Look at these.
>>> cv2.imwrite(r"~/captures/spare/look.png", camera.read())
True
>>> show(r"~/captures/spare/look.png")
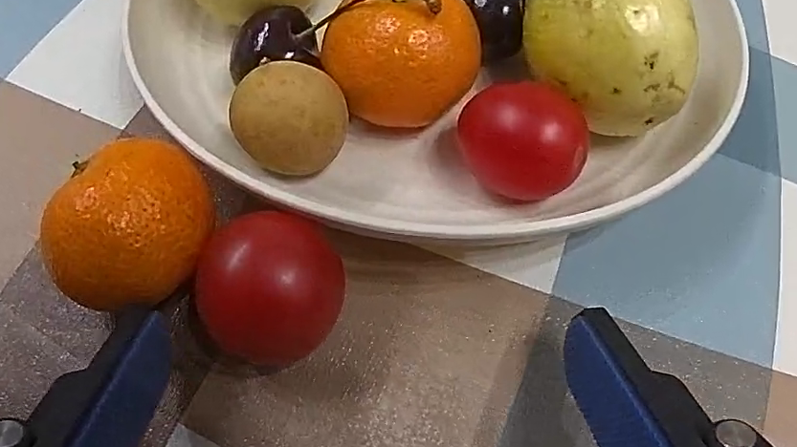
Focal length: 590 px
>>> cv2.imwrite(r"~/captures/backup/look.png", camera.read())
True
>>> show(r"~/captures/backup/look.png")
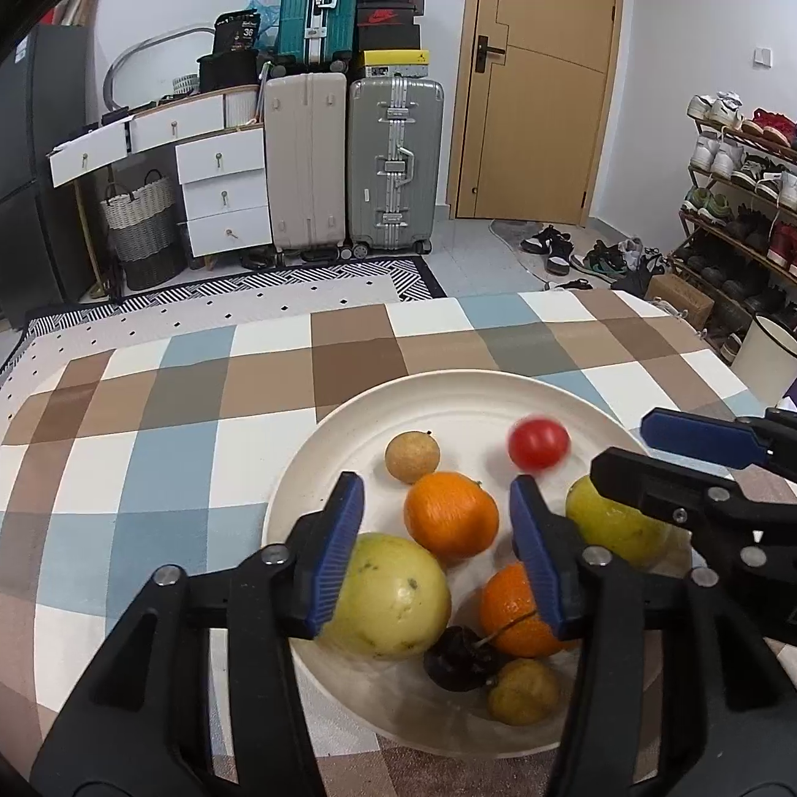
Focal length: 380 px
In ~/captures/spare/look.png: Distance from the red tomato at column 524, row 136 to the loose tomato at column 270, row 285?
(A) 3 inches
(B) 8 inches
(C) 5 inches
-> A
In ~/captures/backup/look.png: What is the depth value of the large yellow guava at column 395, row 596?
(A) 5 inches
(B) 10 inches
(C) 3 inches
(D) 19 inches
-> A
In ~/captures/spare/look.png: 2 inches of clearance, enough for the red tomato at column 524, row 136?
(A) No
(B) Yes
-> B
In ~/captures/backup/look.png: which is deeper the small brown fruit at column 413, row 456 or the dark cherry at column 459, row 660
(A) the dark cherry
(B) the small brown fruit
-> B
